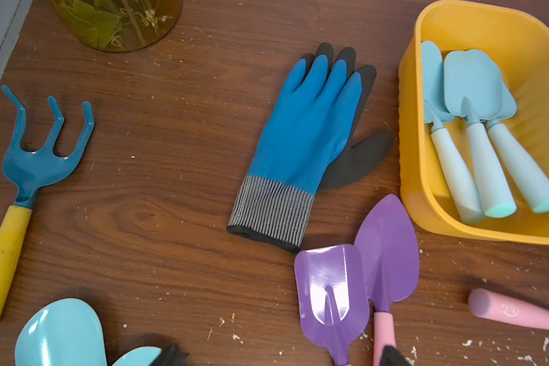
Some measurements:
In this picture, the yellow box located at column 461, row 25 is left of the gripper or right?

Going by the photo, right.

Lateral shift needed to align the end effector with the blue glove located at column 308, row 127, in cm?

I'd say 3.6 cm to the right.

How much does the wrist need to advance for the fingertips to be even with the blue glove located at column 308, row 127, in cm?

24.7 cm or so.

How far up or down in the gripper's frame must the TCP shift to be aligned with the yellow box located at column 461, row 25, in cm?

Go 10.0 cm up.

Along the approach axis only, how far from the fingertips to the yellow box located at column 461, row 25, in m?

Something like 0.318 m.

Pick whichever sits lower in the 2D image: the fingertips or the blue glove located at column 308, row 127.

In the 2D image, the fingertips appear lower than the blue glove located at column 308, row 127.

